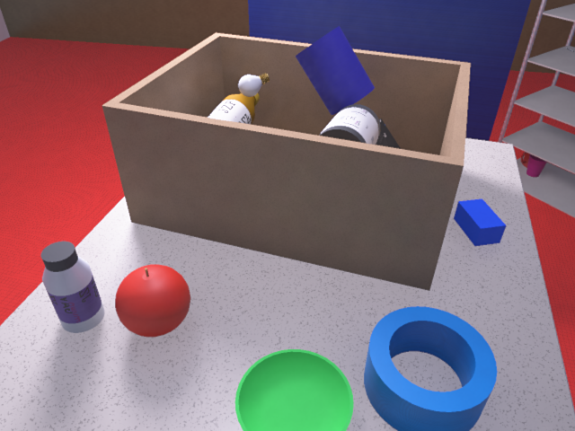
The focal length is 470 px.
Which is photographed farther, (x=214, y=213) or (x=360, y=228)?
(x=214, y=213)

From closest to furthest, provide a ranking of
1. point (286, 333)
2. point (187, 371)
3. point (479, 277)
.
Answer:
1. point (187, 371)
2. point (286, 333)
3. point (479, 277)

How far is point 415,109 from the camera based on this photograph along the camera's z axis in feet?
2.364

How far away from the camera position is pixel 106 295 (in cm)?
53.7

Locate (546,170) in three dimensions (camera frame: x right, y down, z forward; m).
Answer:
(1.225, -0.215, 2.196)

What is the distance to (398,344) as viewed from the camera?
0.462 meters

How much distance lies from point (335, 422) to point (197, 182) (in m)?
0.308

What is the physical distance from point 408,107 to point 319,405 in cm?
47.8

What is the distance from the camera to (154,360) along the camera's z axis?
469 millimetres

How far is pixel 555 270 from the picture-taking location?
1.661 m

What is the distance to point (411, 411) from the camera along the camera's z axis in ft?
1.267

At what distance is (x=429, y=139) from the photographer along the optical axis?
74.2cm

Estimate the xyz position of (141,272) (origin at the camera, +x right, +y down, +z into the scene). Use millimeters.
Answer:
(-146, 57, 472)

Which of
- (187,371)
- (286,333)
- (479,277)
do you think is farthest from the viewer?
(479,277)

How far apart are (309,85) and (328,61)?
0.151 metres

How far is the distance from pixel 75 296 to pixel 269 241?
0.224m

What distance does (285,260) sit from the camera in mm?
585

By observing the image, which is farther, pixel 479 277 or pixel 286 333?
pixel 479 277

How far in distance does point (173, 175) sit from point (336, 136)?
0.201 meters

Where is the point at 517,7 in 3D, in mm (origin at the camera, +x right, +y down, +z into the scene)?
(466, -421, 941)

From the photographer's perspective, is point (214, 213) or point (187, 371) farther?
point (214, 213)

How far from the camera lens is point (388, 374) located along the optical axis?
1.317ft

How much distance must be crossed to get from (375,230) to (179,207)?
0.249m
